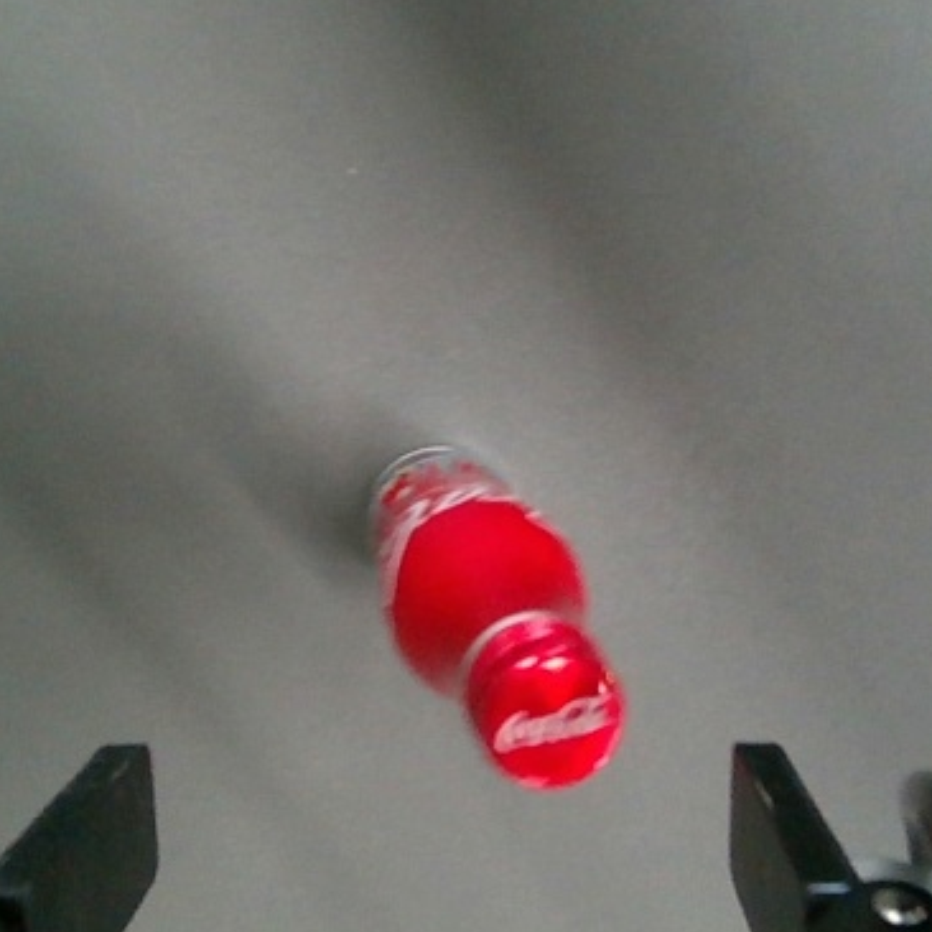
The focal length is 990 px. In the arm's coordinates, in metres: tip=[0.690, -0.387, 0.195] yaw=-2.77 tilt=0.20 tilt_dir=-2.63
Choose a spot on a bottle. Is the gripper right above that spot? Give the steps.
Bottle: pixel (485, 594)
Going straight down, the gripper lands at: (390, 623)
Error right in the picture ≈ 0.018 m
Error up in the picture ≈ 0.011 m
Picture right, in the arm's axes = (cos(yaw), sin(yaw)) = (cos(-2.77), sin(-2.77)) = (-0.932, -0.363)
Picture up, in the arm's axes = (-sin(yaw), cos(yaw)) = (0.363, -0.932)
Move = error right * picture right + error up * picture up = 0.018 * (-0.932, -0.363) + 0.011 * (0.363, -0.932) = (-0.013, -0.017) m
Target = tip + move = (0.690, -0.387) + (-0.013, -0.017) = (0.677, -0.404) m
Distance to move = sqrt((-0.013)^2 + (-0.017)^2) = 0.021 m
Lined up (within 0.02 m)? 0.021 >= 0.02, so no
